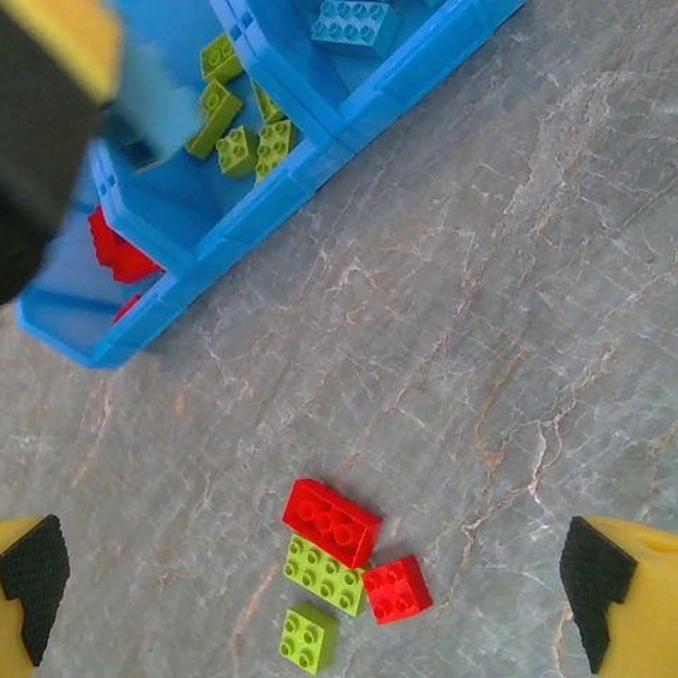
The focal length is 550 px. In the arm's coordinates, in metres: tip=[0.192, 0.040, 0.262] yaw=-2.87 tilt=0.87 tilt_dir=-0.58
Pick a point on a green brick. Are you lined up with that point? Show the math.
Green brick: pixel (312, 568)
Where the gripper would land if it went straight down: (607, 461)
Offset right in the picture ≈ -0.187 m
Offset up in the picture ≈ -0.080 m
Picture right, in the arm's axes = (cos(yaw), sin(yaw)) = (cos(-2.87), sin(-2.87)) = (-0.963, -0.268)
Picture up, in the arm's axes = (-sin(yaw), cos(yaw)) = (0.268, -0.963)
Move = offset right * picture right + offset up * picture up = -0.187 * (-0.963, -0.268) + (-0.080) * (0.268, -0.963) = (0.159, 0.127) m
Target = tip + move = (0.192, 0.040) + (0.159, 0.127) = (0.351, 0.167) m
Length of the move = sqrt(0.159^2 + 0.127^2) = 0.203 m
Lined up (within 0.02 m)? 0.203 >= 0.02, so no
